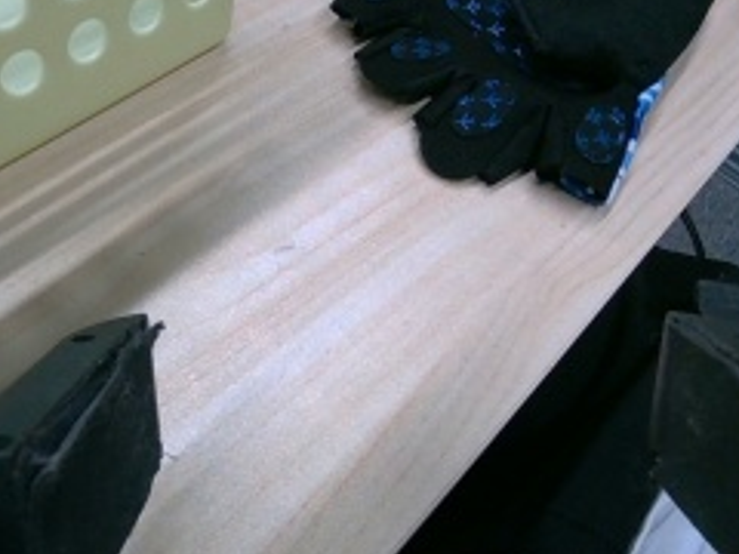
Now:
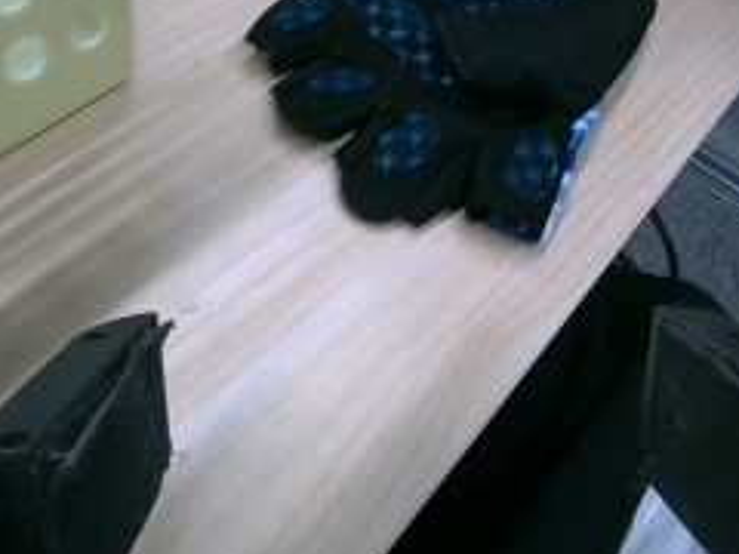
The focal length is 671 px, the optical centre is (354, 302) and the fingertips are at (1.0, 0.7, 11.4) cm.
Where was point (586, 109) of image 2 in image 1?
[651, 82]
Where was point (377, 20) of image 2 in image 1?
out of view
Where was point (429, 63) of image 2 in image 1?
[501, 35]
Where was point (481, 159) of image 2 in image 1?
[552, 123]
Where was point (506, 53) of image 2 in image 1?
[578, 27]
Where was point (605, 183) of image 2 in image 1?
[664, 154]
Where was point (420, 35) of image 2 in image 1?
[494, 9]
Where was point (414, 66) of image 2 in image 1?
[487, 37]
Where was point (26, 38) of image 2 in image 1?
out of view
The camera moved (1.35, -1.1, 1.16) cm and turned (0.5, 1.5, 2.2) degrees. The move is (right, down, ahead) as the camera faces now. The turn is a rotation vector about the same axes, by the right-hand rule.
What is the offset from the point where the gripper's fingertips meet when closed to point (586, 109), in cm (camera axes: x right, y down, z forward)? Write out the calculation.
Same point in image 1: (651, 82)
Lens distortion: small
With the camera's turn undone = (651, 82) rotated by (-0.5, -1.5, -2.2) degrees = (621, 80)
Parallax in x = 621 - 586 = 35 px
Pixels from centre = 621 - 354 = 267 px
Depth = (focal length * move right - pixels from centre * move ahead) / parallax = (671 * 1.35 - 267 * 1.16) / 35 = (905.85 - 309.72) / 35 = 596.13 / 35 = 17.0 cm
Right of the camera = (x - centre x) * depth / focal length = (586 - 354) * 17.0 / 671 = 5.9 cm
Down from the camera = (y - centre y) * depth / focal length = (109 - 302) * 17.0 / 671 = -4.9 cm
From the fingertips = (right, down, depth) - fingertips = (5.9, -4.9, 17.0) - (1.0, 0.7, 11.4) = (4.9, -5.6, 5.6) cm
Would closing now pinch that exact spot? no
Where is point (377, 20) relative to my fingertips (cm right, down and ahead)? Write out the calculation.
Same point in image 1: out of view, so can't triangulate
Depth: about 17.6 cm
Right of the camera = (x - centre x) * depth / focal length = (377 - 354) * 17.6 / 671 = 0.6 cm
Down from the camera = (y - centre y) * depth / focal length = (20 - 302) * 17.6 / 671 = -7.4 cm
From the fingertips = (right, down, depth) - fingertips = (0.6, -7.4, 17.6) - (1.0, 0.7, 11.4) = (-0.4, -8.1, 6.2) cm
Would closing now pinch that exact spot? no
